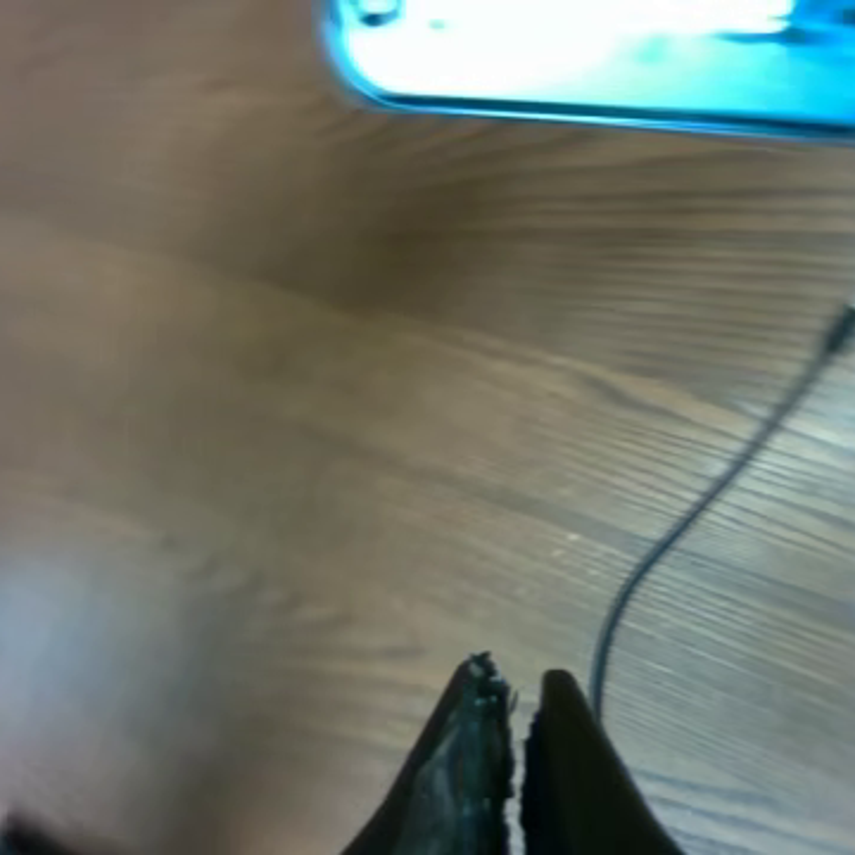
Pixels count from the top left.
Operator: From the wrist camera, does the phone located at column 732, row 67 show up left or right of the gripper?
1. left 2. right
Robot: 2
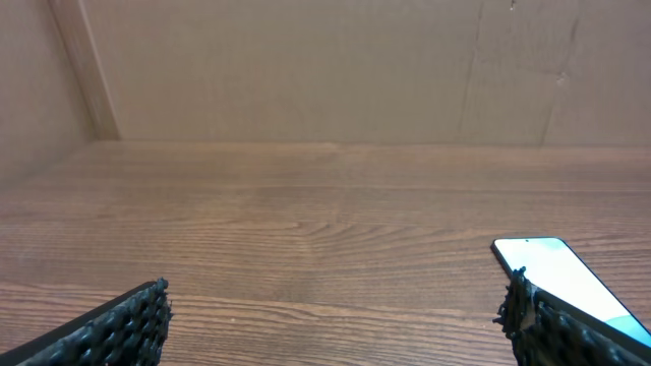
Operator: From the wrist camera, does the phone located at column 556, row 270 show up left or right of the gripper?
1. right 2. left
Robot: 1
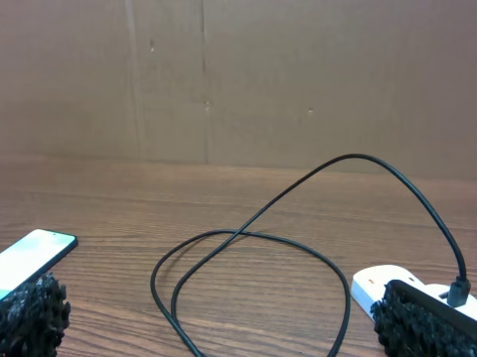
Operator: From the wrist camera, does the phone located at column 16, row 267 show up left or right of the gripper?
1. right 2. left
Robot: 2
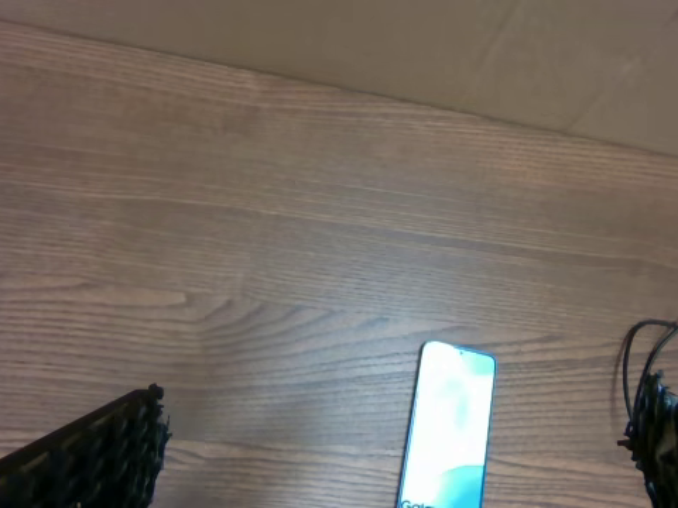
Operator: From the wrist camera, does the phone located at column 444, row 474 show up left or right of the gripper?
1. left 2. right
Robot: 2
